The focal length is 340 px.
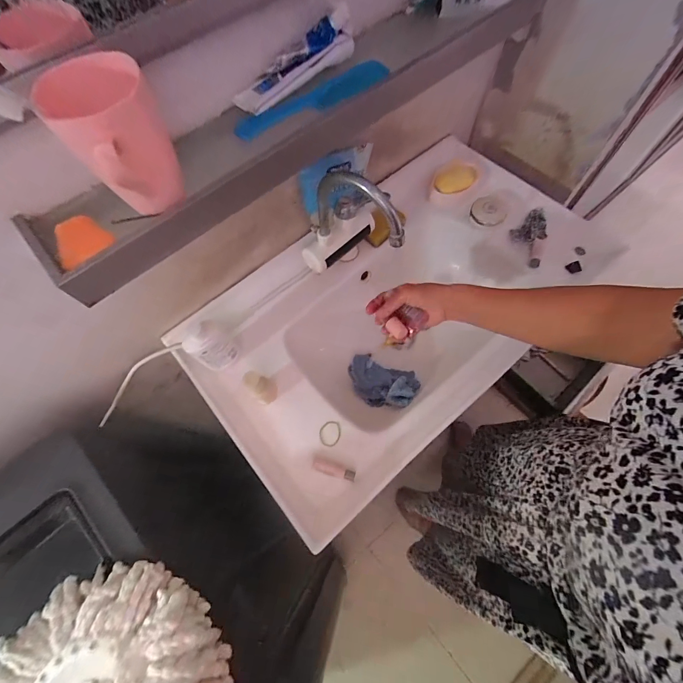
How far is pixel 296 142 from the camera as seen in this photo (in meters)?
0.377

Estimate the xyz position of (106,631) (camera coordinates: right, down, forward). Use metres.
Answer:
(-0.256, 0.316, 0.366)

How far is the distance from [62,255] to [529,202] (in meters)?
0.793

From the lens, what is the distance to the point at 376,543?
116.3 centimetres

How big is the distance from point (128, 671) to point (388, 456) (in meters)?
0.390

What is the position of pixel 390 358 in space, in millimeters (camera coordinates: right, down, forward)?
(107, 38, 736)

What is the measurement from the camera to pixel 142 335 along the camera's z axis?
615 millimetres

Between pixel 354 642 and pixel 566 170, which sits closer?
pixel 566 170

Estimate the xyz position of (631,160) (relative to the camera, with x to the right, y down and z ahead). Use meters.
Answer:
(1.209, -0.753, 1.400)

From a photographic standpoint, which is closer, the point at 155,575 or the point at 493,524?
the point at 155,575

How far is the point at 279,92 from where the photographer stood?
40.8cm

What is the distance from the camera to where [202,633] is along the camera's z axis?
373 mm

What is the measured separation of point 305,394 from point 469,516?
33.3cm

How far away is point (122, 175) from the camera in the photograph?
0.938 feet

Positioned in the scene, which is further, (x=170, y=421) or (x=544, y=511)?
(x=170, y=421)

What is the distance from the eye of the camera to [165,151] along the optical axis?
334 mm

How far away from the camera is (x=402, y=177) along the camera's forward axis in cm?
73.4

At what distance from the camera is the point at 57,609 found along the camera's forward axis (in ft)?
1.287

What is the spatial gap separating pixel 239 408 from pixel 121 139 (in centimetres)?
41.6

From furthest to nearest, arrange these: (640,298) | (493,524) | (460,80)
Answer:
1. (460,80)
2. (493,524)
3. (640,298)

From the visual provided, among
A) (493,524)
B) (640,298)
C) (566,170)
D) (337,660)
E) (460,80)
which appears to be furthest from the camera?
(337,660)

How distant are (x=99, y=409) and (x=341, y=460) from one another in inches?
18.45

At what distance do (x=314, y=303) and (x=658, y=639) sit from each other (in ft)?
2.048
